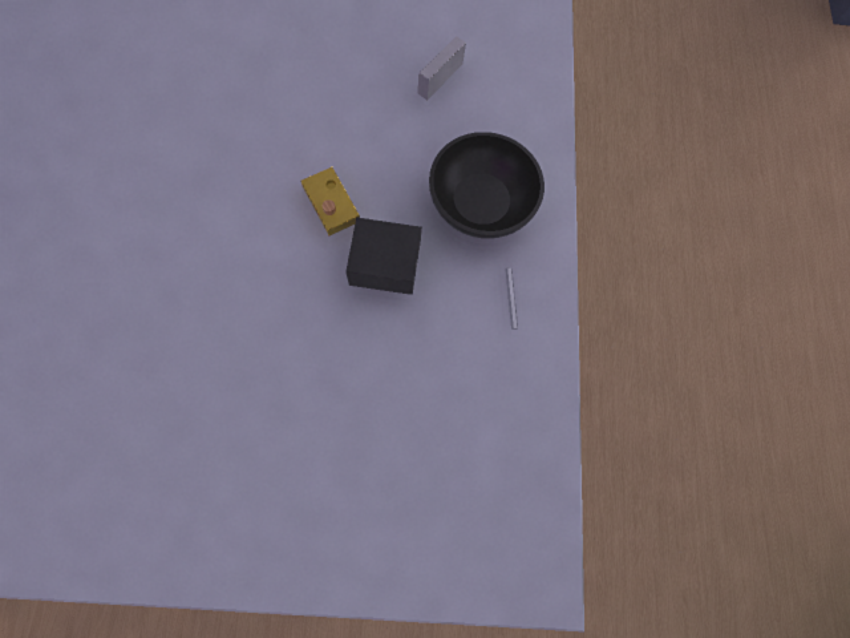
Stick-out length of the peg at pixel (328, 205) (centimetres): 0.8
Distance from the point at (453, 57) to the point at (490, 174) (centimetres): 13.3
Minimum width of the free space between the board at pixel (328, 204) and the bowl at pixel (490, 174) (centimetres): 7.3
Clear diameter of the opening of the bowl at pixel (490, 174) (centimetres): 10.5
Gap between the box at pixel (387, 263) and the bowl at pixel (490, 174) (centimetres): 2.5
